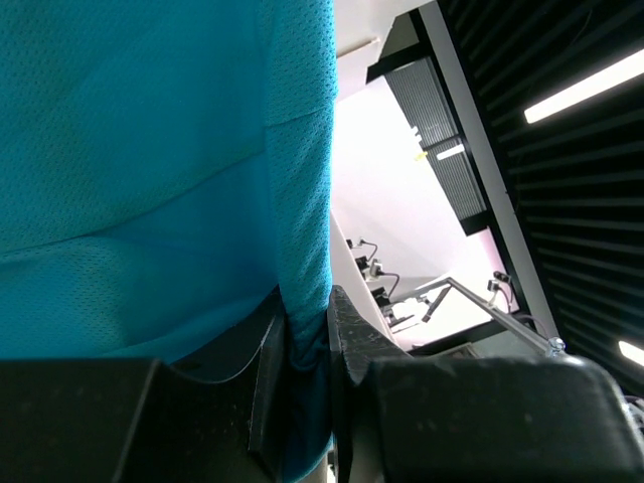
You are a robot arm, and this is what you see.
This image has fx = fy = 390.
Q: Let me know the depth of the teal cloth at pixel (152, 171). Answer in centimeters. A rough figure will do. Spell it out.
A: thirteen centimetres
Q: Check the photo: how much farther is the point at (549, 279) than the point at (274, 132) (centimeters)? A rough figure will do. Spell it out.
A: three hundred thirty-eight centimetres
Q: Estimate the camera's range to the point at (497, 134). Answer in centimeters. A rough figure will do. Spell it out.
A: three hundred forty-five centimetres
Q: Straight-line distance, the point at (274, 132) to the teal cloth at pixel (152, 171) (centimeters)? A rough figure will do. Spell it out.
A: six centimetres
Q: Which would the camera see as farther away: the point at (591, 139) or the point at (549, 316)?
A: the point at (549, 316)
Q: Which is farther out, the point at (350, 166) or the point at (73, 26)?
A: the point at (350, 166)
